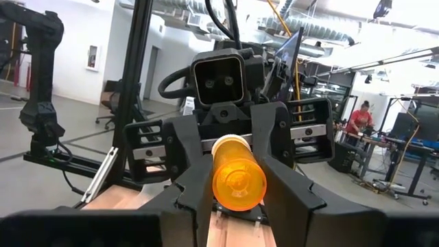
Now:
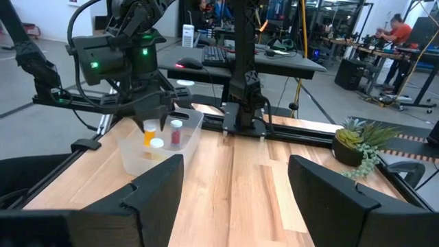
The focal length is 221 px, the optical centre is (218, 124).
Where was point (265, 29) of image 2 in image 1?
hidden
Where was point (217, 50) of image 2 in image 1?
hidden
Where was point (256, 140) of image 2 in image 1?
[251, 225]
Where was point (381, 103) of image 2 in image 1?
[375, 189]
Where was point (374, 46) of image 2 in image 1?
[362, 133]
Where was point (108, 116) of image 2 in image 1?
[98, 181]
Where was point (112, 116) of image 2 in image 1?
[102, 181]
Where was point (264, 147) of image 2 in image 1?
[259, 234]
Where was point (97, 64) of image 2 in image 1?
moved
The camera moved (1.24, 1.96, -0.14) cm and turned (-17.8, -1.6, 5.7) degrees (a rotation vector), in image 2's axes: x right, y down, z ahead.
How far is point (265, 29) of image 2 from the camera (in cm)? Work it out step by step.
Match in image 1: hidden, so can't triangulate
Estimated depth ≈ 133.2 cm
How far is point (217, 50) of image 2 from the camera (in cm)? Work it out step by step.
Match in image 1: hidden, so can't triangulate
Estimated depth ≈ 129.2 cm
